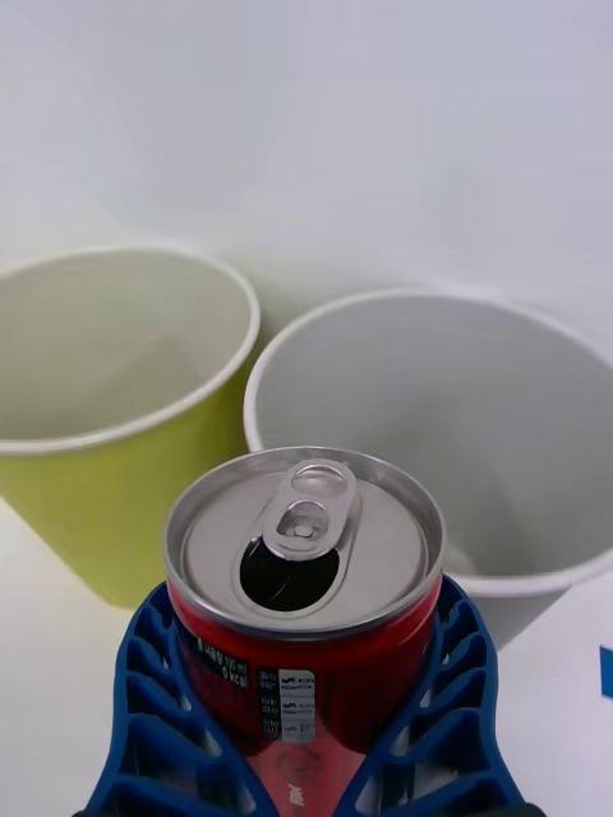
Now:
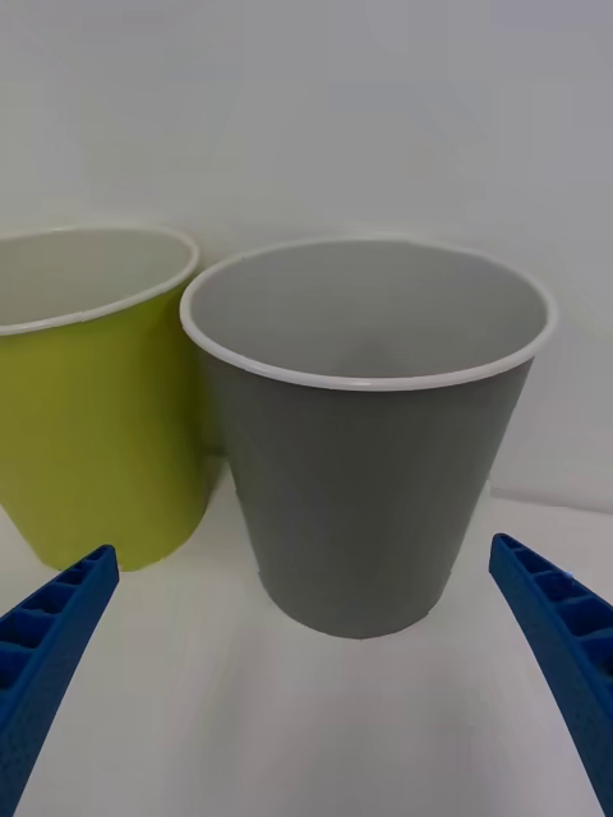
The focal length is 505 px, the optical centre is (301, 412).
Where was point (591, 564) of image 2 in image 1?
out of view
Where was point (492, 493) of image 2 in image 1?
hidden
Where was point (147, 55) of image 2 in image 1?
[208, 93]
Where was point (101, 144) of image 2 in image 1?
[150, 182]
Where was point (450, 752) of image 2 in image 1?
out of view
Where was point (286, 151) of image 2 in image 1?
[363, 213]
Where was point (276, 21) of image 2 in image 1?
[368, 71]
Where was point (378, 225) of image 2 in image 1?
[459, 298]
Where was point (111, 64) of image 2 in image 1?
[165, 99]
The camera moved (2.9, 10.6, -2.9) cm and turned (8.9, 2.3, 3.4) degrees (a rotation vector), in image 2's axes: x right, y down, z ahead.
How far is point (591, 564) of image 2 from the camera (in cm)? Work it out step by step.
Match in image 1: out of view, so can't triangulate
Depth by eye ~ 40.1 cm
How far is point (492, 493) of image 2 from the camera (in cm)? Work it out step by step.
Match in image 1: hidden, so can't triangulate
Depth by eye ~ 47.0 cm
